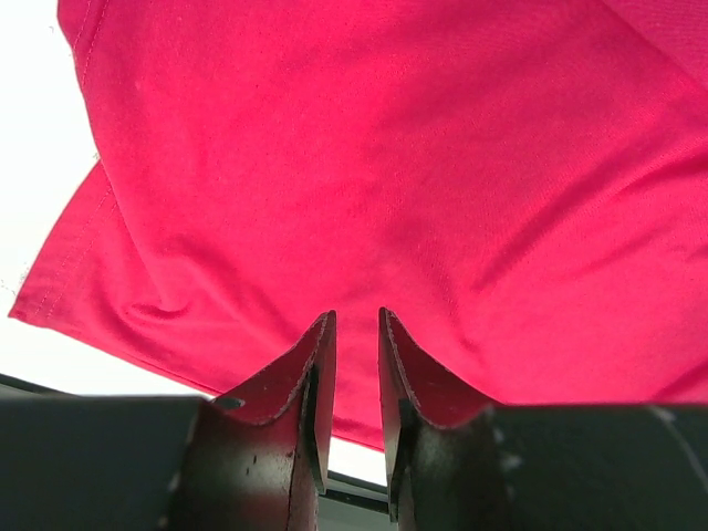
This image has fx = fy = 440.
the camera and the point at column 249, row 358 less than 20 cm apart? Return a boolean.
false
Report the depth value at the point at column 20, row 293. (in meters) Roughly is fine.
0.26 m
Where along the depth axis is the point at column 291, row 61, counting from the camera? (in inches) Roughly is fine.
8 in
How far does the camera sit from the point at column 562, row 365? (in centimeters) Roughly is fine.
33 cm
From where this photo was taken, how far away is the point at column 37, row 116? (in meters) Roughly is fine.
0.21 m
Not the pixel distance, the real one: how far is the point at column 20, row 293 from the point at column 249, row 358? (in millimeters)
146 mm
